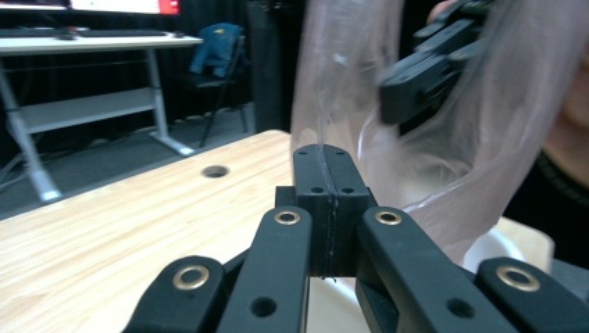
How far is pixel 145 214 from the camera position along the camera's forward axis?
452mm

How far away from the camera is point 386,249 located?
0.064 m

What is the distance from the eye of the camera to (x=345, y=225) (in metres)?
0.086

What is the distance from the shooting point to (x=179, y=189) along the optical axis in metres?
0.519

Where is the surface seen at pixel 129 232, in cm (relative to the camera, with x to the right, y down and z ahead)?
(-22.9, 9.1, 41.6)

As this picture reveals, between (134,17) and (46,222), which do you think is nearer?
(46,222)

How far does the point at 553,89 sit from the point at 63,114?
218.4cm

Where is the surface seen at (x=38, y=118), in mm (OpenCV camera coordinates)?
(-1429, -269, 1666)

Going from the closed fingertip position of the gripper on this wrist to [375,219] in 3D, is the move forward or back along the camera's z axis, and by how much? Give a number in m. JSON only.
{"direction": "back", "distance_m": 0.038}

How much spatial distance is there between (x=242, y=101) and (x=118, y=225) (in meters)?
2.414

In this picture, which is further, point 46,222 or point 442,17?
point 46,222

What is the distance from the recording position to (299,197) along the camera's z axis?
8.5 cm

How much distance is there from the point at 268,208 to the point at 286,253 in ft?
1.409

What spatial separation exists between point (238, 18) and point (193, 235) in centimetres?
243.2

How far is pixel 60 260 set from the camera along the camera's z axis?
1.197 ft

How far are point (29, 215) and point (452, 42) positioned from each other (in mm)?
560

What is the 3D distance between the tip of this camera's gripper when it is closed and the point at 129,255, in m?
0.358

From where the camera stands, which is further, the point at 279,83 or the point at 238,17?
the point at 238,17

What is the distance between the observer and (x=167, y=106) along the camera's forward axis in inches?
92.98

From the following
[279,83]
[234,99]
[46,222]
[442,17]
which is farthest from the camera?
[234,99]

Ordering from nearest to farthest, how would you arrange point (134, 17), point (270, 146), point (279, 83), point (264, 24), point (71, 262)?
point (71, 262) < point (270, 146) < point (264, 24) < point (279, 83) < point (134, 17)

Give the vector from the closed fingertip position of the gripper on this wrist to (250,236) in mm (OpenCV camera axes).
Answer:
(-72, 91, 312)

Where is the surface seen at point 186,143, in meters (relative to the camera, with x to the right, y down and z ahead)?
(-0.779, -0.168, 2.175)

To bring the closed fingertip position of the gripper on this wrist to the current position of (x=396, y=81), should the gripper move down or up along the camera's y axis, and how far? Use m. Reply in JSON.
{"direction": "up", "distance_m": 0.048}

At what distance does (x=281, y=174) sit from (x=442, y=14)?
0.431m

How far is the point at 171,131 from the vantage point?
2.349 metres

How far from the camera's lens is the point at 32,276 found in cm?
34.1
